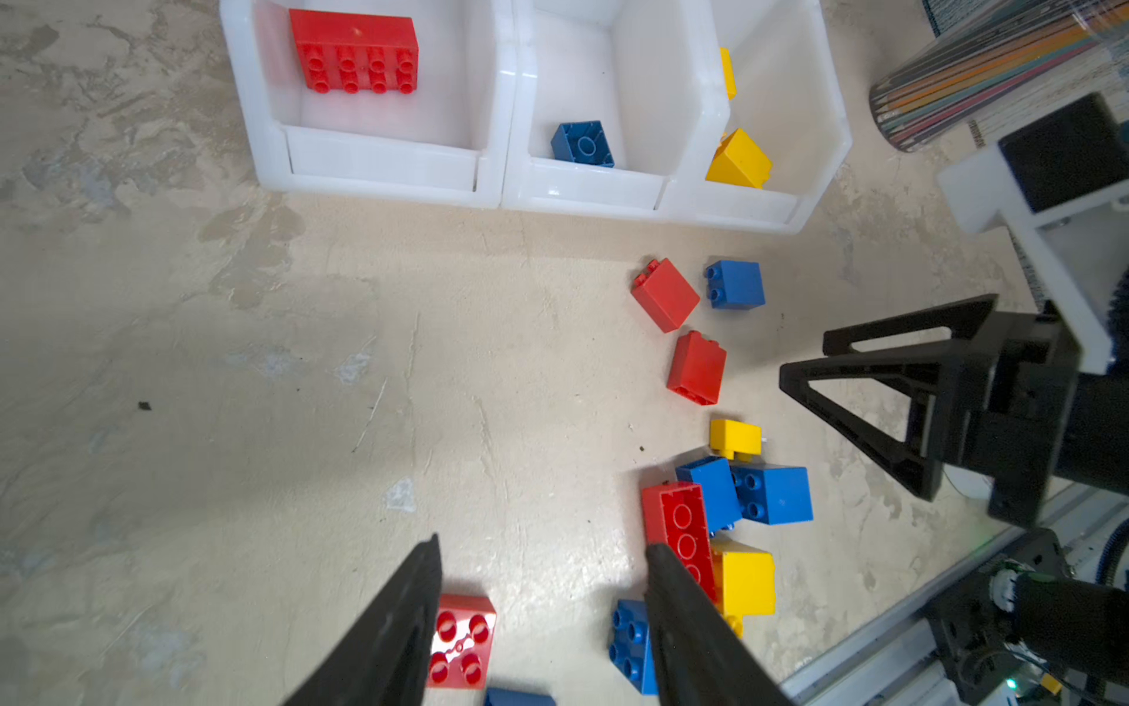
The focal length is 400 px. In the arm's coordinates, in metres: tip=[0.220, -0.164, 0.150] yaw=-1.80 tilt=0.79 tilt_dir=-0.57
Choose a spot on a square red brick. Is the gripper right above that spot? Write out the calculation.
Square red brick: at (460, 639)
Spot straight below the gripper: (461, 505)
Error right in the image ~ 0.000 m
Error up in the image ~ -0.056 m
Image right, in the arm's axes = (cos(yaw), sin(yaw)) = (cos(-1.80), sin(-1.80)) = (-0.227, -0.974)
Image up, in the arm's axes = (-sin(yaw), cos(yaw)) = (0.974, -0.227)
Move = error right * image right + error up * image up = 0.000 * (-0.227, -0.974) + (-0.056) * (0.974, -0.227) = (-0.055, 0.013) m
Target = tip + move = (0.220, -0.164) + (-0.055, 0.013) = (0.165, -0.151) m
Distance to move = sqrt((-0.055)**2 + 0.013**2) = 0.057 m
Lined up (within 0.02 m)? 0.057 >= 0.02, so no
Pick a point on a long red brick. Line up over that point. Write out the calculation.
Long red brick: at (354, 52)
Spot straight below the gripper: (461, 505)
Error right in the image ~ -0.075 m
Error up in the image ~ 0.228 m
Image right, in the arm's axes = (cos(yaw), sin(yaw)) = (cos(-1.80), sin(-1.80)) = (-0.227, -0.974)
Image up, in the arm's axes = (-sin(yaw), cos(yaw)) = (0.974, -0.227)
Move = error right * image right + error up * image up = -0.075 * (-0.227, -0.974) + 0.228 * (0.974, -0.227) = (0.239, 0.021) m
Target = tip + move = (0.220, -0.164) + (0.239, 0.021) = (0.459, -0.143) m
Distance to move = sqrt(0.239**2 + 0.021**2) = 0.240 m
Lined up before the move (within 0.02 m)? 0.240 >= 0.02, so no
